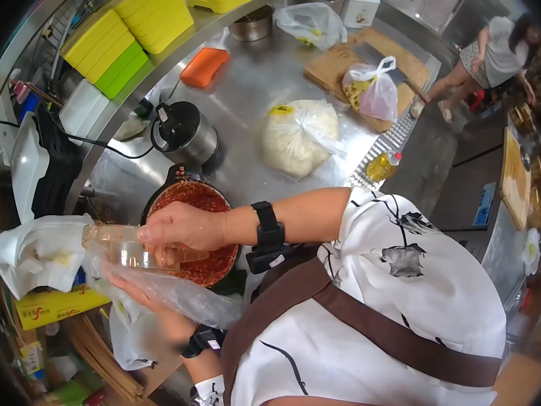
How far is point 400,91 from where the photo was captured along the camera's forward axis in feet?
1.875

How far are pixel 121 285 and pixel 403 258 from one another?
362mm

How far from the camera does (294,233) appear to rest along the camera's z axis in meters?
0.282

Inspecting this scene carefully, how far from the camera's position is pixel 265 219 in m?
0.268

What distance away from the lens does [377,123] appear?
0.544m

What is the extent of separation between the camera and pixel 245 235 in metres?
0.264

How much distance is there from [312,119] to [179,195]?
14.51 inches

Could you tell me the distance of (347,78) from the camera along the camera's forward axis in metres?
0.512

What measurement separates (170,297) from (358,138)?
2.009ft

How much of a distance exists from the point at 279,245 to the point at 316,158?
0.289 meters

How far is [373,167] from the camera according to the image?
4.378ft

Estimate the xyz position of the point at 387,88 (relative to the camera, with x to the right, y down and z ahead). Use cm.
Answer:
(32.8, -32.9, 46.1)

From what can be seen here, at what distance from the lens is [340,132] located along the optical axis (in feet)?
1.859

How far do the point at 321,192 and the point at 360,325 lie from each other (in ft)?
0.604

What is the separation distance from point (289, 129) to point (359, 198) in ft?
0.999

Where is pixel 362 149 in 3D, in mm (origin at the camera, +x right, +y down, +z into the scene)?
(275, -164, 573)

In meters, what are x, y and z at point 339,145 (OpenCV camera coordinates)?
(0.154, -0.129, 0.439)

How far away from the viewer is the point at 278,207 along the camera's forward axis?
0.277 meters
